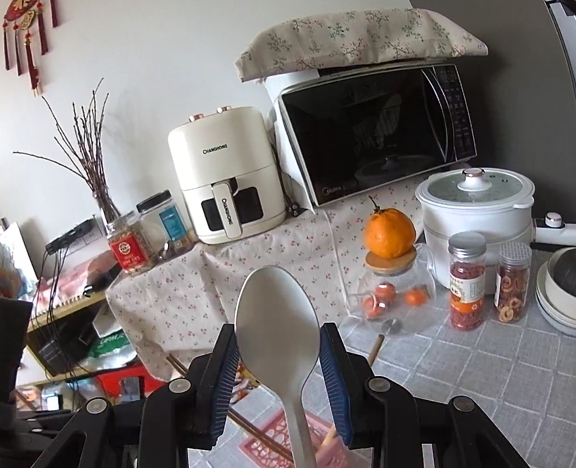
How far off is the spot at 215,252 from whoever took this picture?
63.5 cm
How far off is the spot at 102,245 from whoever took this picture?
85.4 cm
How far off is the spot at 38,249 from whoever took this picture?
79.4 cm
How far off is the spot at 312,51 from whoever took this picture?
45.8 cm
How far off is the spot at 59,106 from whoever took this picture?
67.9 cm
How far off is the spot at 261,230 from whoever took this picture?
64.5 cm
